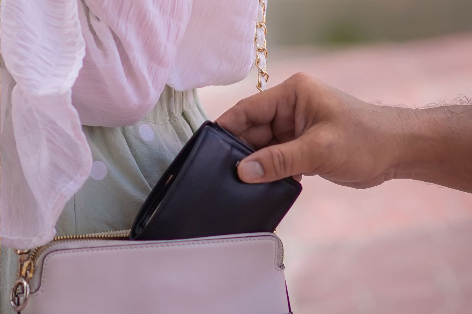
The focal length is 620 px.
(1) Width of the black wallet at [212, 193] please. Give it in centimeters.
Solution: 9.2cm
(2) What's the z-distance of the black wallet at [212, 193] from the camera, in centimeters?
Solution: 51.7cm
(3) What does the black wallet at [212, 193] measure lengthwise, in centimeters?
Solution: 13.0cm
